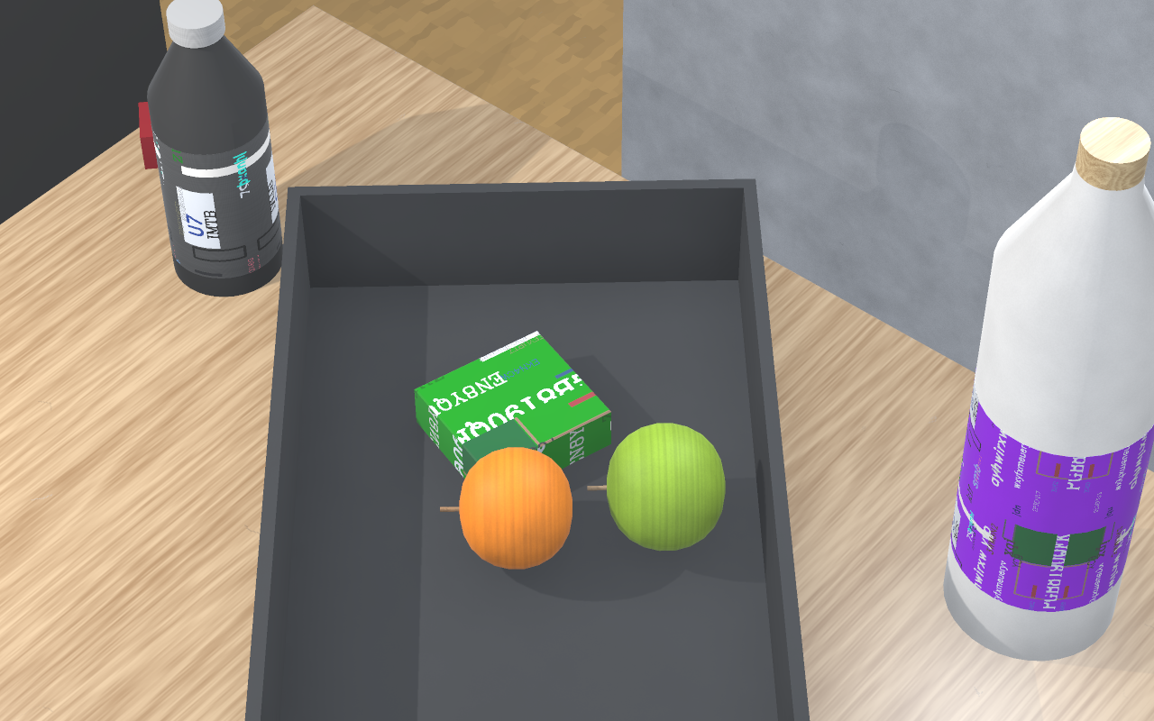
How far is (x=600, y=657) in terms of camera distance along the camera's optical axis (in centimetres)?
132.7

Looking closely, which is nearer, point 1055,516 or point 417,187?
point 1055,516

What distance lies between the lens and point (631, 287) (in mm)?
1510

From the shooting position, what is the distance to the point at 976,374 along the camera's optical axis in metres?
1.242

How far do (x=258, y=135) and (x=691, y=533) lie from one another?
33.1cm

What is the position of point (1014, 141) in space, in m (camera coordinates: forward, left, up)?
(1.829, -0.304, 0.152)

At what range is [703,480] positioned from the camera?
1.335m

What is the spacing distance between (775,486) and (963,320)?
2.288 feet

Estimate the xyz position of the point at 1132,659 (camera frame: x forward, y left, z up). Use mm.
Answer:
(1329, -280, -151)

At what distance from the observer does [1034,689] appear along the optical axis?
131.6 centimetres

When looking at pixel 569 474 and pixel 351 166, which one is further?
pixel 351 166

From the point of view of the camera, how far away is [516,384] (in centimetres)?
142.0

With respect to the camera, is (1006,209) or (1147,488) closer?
(1147,488)

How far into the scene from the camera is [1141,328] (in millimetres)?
1162

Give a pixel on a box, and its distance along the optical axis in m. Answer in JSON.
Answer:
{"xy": [514, 407], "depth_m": 1.408}

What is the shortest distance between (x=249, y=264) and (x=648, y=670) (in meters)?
0.353

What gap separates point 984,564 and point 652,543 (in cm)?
17.0

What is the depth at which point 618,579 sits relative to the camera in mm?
1362
